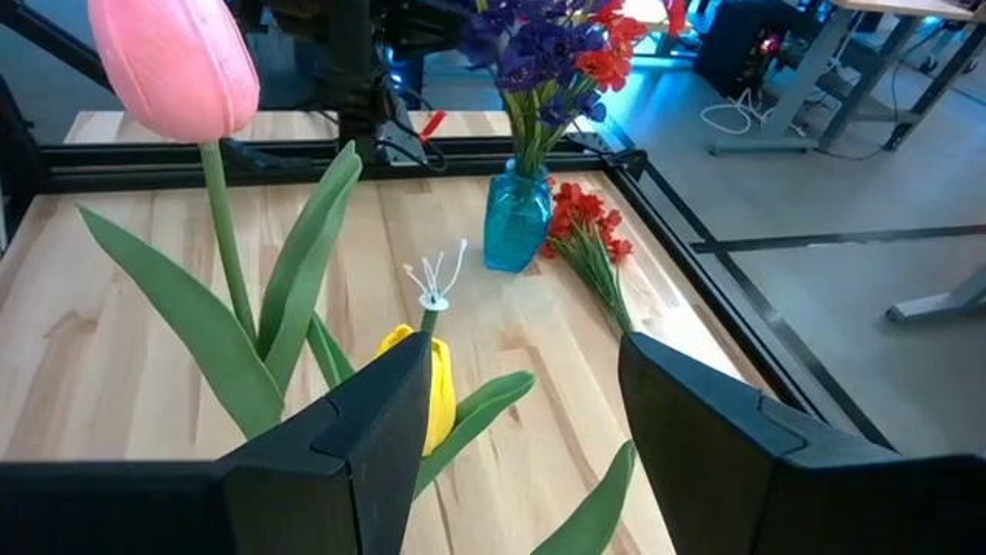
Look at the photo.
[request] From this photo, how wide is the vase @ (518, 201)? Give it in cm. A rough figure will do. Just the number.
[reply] 7
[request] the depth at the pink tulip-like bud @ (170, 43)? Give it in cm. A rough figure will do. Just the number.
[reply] 10
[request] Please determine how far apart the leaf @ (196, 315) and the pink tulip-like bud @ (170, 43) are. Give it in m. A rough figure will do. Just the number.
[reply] 0.07
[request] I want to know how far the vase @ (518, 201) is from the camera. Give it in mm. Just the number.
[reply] 513
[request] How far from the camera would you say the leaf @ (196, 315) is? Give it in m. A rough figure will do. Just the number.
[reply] 0.13
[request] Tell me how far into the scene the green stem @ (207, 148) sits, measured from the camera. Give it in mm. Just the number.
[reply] 127
